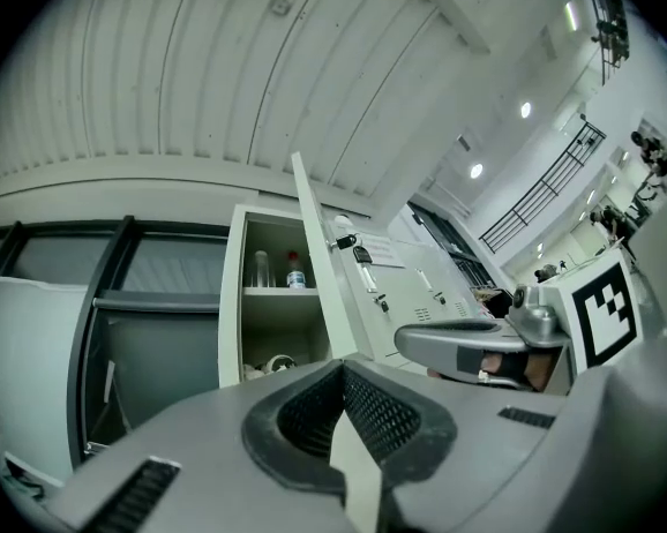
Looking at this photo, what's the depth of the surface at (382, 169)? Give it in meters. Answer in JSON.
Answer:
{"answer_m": 1.584}
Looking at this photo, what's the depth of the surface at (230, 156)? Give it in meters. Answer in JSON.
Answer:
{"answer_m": 1.164}
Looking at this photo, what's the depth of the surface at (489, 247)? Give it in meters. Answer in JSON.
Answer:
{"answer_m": 4.955}
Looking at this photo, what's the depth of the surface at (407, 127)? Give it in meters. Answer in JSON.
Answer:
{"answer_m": 1.270}
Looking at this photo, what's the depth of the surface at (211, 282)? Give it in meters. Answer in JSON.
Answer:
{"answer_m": 1.109}
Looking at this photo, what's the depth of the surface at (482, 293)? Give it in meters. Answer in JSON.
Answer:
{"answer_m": 1.902}
